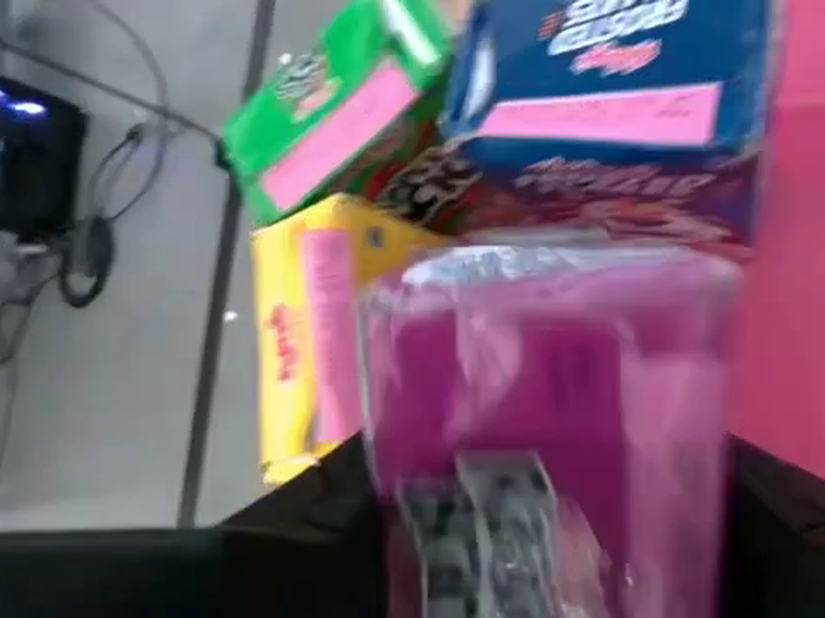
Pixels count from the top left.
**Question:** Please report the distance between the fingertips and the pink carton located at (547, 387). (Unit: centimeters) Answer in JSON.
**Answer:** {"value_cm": 4.5}

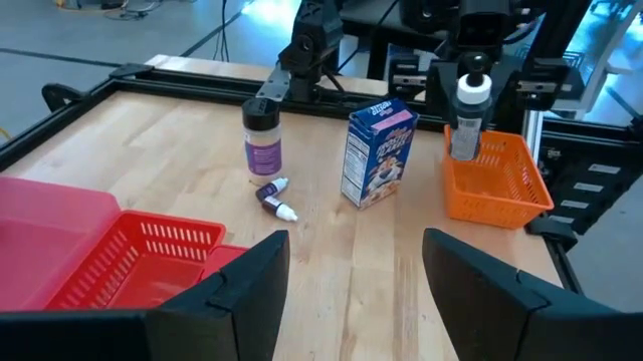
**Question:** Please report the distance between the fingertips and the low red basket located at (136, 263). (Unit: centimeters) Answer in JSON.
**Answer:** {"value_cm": 31.9}

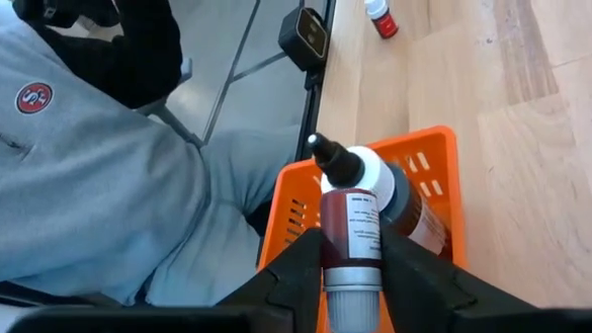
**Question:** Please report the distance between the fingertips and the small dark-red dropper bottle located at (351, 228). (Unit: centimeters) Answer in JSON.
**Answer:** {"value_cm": 1.5}

